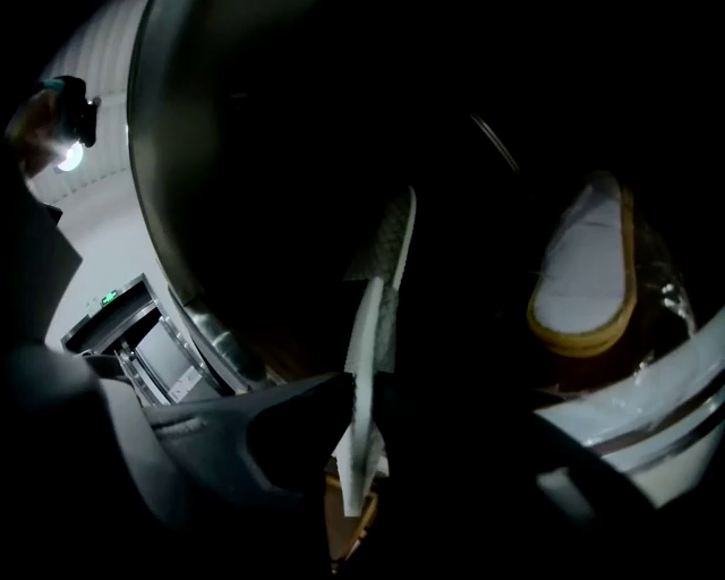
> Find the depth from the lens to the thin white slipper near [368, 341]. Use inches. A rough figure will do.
4
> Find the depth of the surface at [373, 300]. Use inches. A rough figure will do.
5
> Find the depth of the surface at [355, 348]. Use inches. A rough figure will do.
4
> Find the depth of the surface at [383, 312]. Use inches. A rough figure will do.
4
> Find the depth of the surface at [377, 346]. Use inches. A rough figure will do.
4
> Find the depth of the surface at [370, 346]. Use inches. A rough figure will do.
4
